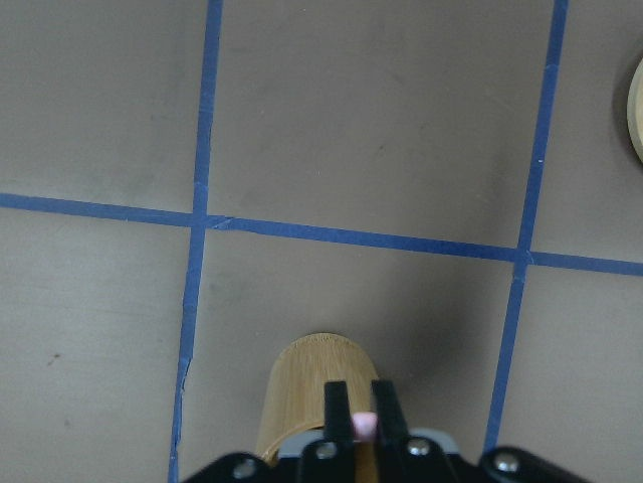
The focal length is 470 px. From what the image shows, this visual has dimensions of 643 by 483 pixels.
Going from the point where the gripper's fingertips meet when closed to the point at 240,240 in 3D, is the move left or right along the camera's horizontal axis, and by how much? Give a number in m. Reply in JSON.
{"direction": "left", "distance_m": 0.071}

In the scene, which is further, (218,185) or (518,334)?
(518,334)

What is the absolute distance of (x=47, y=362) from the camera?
33.8 centimetres

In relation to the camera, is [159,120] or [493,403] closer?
[159,120]

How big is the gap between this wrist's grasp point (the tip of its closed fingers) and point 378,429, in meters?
0.030

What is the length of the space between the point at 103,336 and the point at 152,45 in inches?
8.11

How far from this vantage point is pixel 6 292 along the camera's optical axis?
1.084ft

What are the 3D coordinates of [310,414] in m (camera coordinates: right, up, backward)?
(-0.006, -0.083, -0.224)

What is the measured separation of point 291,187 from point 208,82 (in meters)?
0.091

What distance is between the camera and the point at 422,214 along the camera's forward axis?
0.335m

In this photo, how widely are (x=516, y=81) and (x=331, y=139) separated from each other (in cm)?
13.6

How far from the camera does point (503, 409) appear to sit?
0.356 metres

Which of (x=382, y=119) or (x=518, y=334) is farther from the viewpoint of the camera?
(x=518, y=334)

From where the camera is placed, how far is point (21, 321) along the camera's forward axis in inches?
13.12

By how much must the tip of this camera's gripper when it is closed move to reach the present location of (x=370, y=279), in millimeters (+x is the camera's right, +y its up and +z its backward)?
(22, 30, -179)

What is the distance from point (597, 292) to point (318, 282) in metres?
0.207

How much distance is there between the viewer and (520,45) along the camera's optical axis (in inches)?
12.73

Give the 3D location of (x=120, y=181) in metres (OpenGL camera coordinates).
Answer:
(-0.141, 0.042, -0.324)

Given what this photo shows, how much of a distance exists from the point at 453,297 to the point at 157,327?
0.217m

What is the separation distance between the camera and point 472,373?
0.351 m

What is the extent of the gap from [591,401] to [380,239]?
208 millimetres

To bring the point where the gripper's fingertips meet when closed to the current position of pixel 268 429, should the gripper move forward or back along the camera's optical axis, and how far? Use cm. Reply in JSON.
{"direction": "forward", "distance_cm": 7.3}

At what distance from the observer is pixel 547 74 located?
326 mm

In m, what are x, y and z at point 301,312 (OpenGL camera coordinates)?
(-0.016, -0.052, -0.340)

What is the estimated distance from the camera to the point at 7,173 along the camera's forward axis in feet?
1.052
